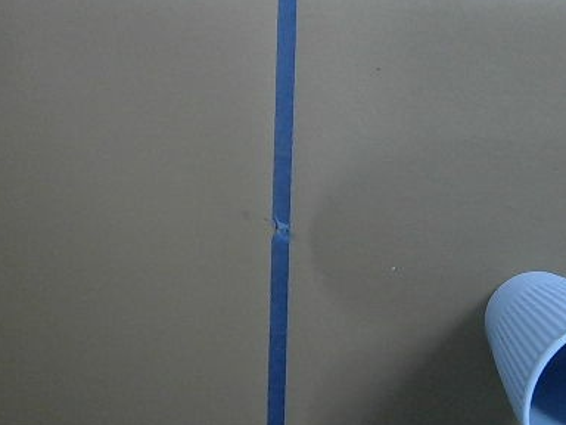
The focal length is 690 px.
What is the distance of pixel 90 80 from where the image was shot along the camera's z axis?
35.9 cm

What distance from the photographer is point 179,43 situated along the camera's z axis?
1.165ft

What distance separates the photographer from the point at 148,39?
0.355 meters

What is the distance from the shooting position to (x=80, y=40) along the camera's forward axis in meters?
0.355

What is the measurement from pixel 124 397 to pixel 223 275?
8.8 cm

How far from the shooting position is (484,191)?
0.368 meters

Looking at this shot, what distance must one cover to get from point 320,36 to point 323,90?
29 millimetres

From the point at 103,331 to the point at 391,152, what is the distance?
7.24 inches

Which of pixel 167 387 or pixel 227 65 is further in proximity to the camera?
pixel 167 387

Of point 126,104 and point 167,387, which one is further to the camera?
point 167,387

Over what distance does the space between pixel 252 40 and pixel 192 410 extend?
20.6 centimetres

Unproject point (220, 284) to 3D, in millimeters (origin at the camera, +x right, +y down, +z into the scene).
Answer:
(-34, 39, 378)

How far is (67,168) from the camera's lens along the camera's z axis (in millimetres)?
367

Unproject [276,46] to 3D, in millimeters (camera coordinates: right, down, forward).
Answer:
(-4, -87, 355)

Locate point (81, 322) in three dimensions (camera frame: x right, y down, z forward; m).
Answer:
(-0.110, 0.060, 0.382)

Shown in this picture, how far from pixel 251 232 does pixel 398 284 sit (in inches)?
3.36

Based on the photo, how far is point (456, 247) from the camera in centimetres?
37.4

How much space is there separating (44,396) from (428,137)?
0.253 metres

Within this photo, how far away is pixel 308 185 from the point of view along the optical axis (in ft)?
1.208

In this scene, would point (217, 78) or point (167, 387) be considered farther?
point (167, 387)

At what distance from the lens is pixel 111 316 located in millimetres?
381
